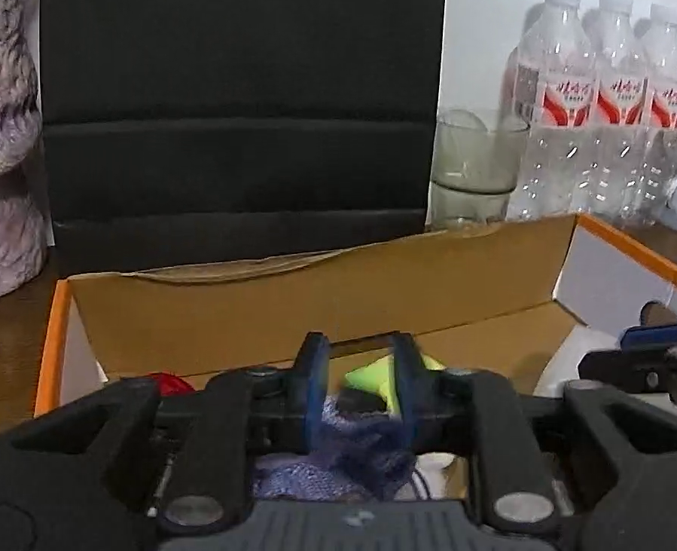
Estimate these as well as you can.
In this image, the depth of the spot at (486, 471) is roughly 7.0 cm.
In this image, the depth of the spot at (326, 91) is roughly 33.6 cm.
In this image, the depth of the spot at (483, 473) is roughly 7.0 cm.
